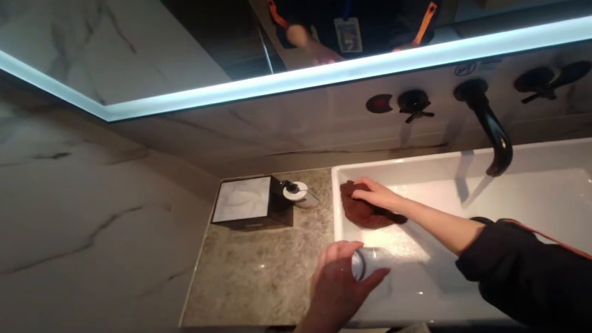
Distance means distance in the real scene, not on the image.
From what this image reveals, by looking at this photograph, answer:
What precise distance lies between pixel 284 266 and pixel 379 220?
293 millimetres

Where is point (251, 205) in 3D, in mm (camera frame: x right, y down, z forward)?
(-98, 124, 579)

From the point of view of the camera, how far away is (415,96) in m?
0.40

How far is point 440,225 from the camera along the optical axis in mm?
313

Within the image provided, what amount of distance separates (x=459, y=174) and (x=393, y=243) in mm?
262

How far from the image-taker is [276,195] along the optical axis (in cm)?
69.9

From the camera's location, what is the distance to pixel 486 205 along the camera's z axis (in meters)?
0.47

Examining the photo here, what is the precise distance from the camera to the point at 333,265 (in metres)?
0.31

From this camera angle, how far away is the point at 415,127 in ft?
1.67

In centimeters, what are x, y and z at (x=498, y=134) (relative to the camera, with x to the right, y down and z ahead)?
(30.7, -6.5, 30.5)

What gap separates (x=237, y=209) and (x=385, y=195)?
1.163 ft

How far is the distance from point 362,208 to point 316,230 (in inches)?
7.63

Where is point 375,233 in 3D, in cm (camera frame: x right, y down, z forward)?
(18.3, 20.8, 51.0)

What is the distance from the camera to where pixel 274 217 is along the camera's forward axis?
0.70 metres

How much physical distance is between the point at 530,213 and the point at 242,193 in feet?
2.21

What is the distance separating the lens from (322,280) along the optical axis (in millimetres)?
305

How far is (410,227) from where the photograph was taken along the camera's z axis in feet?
1.64
